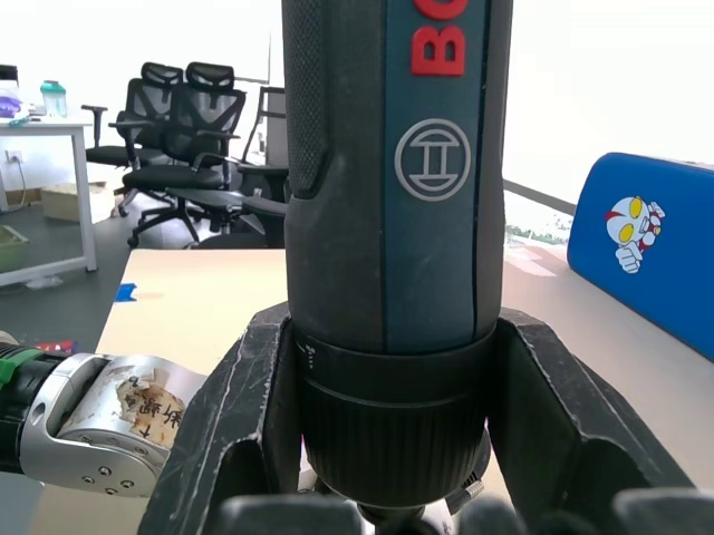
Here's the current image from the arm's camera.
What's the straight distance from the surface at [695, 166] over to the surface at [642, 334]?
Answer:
The distance is about 21cm.
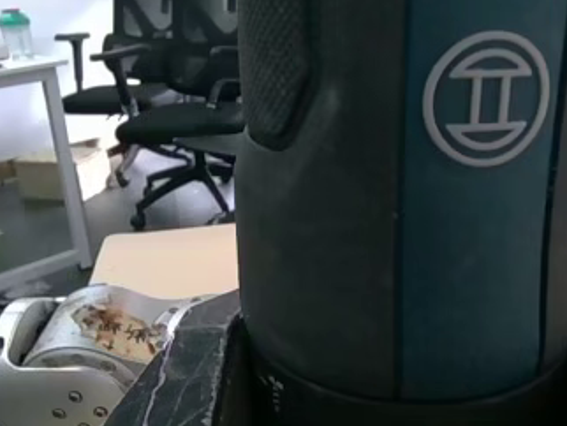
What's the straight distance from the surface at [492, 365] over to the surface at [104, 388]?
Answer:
The distance is about 24cm.
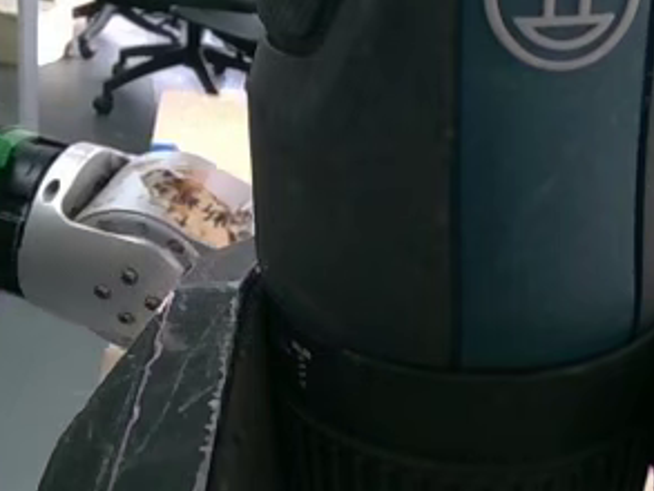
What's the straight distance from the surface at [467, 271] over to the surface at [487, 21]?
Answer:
The distance is about 2cm.
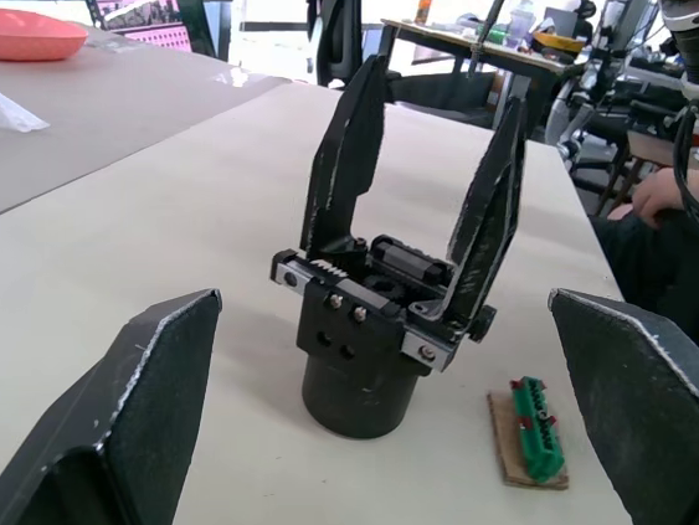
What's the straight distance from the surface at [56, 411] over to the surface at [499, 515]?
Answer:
The distance is about 17cm.
